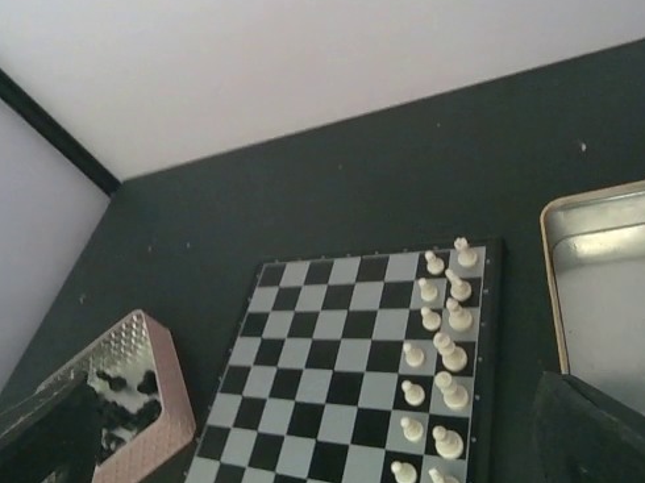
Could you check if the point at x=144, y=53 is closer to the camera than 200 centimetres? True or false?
true
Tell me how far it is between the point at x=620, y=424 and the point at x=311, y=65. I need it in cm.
The straight-line distance between the point at x=620, y=424 and the point at x=311, y=65 is 70.9 centimetres.
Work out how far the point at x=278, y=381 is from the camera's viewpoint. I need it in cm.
Along the camera's viewing axis, the point at x=278, y=381 is 49.8 centimetres out.
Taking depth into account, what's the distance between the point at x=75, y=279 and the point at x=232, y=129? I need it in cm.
Going straight from the point at x=75, y=279 to the point at x=232, y=129 covers 36.3 centimetres.
